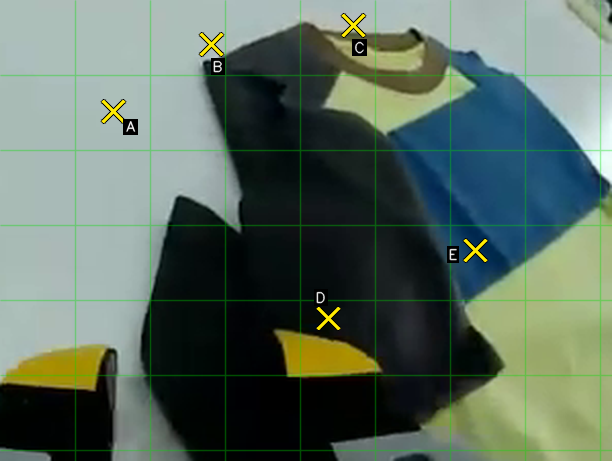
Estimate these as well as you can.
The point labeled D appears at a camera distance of 13.8 cm.
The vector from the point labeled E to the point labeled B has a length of 18.1 cm.
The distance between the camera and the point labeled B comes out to 22.5 cm.
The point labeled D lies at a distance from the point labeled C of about 24.6 cm.
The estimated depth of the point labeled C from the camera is 30.3 cm.
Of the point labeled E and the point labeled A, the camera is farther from the point labeled E.
